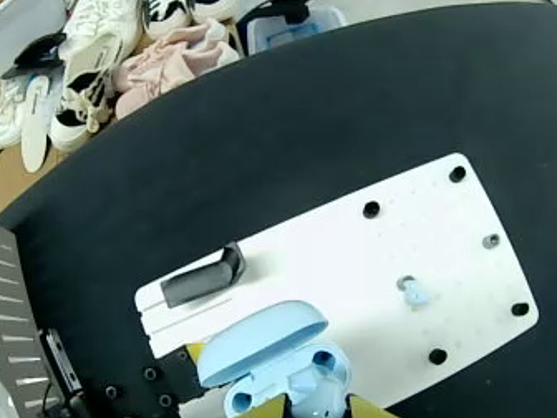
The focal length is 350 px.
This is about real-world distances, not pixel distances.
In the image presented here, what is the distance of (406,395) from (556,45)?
450mm

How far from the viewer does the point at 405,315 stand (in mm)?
233

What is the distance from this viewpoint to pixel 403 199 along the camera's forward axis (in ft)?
0.854

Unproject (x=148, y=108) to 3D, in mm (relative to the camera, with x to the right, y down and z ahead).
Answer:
(-133, -106, 332)

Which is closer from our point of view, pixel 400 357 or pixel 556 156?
pixel 400 357

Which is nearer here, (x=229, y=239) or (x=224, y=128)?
(x=229, y=239)

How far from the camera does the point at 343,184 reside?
278mm

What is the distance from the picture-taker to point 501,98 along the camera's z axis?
28.8cm

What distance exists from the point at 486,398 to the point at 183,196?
30.5cm

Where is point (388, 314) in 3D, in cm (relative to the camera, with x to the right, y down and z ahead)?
(7.9, 7.5, 23.5)

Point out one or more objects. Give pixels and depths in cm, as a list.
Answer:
- blue earbud (315, 383): 9.8 cm

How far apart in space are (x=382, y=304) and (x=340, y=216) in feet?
0.240

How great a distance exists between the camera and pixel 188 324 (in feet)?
0.829

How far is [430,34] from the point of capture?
0.321 meters

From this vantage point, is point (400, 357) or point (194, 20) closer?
point (400, 357)

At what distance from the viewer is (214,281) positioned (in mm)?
238

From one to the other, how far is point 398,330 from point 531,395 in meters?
0.142

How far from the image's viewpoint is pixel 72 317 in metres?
0.277
